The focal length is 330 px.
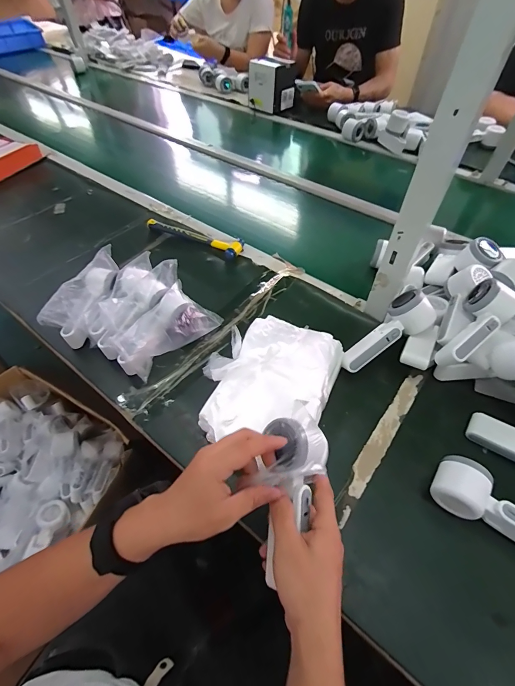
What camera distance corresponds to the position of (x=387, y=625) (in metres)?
0.355

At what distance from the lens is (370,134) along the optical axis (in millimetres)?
1089

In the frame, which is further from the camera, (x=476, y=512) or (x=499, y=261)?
(x=499, y=261)

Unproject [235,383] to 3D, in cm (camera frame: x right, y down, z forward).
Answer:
(-3.1, 5.8, 47.5)

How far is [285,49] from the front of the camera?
1257 mm

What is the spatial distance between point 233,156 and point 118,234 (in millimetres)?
489

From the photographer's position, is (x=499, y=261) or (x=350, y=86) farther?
(x=350, y=86)

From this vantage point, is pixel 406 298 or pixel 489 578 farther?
pixel 406 298

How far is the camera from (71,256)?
0.737 metres

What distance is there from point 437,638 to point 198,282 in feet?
2.070

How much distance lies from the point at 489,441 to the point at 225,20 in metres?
2.092

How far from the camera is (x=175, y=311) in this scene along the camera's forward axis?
56.4 centimetres

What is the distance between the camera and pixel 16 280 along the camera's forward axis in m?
0.687

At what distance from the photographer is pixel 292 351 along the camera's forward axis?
51.3cm

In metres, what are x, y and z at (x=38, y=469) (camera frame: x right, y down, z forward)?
(-0.516, 0.298, 0.777)

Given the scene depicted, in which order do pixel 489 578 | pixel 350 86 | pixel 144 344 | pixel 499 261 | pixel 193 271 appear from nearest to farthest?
1. pixel 489 578
2. pixel 144 344
3. pixel 499 261
4. pixel 193 271
5. pixel 350 86

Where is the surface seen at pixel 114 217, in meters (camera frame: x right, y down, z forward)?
(-0.362, -0.318, 0.835)

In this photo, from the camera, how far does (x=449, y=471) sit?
16.25 inches

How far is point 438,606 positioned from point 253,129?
153.6cm

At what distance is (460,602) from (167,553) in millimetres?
433

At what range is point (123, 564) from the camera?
1.045 feet

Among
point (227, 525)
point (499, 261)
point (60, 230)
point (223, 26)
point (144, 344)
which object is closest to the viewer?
point (227, 525)

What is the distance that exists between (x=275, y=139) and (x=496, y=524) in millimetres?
1467
